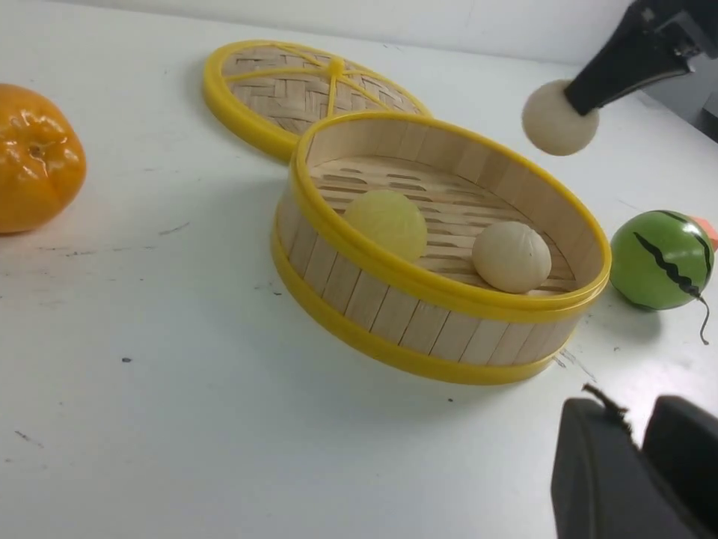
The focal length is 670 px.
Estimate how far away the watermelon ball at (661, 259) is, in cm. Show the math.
Physical span: about 7.4 cm
Edge pixels: (661, 309), (663, 210)
Span in pixels = sqrt((663 - 661)^2 + (309 - 210)^2) = 99 px
Distance = focal length * physical span / span in pixels = 670 * 7.4 / 99 = 50.1 cm
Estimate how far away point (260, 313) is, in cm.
39.4
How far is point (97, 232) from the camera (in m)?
0.403
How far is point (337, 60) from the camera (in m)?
0.611
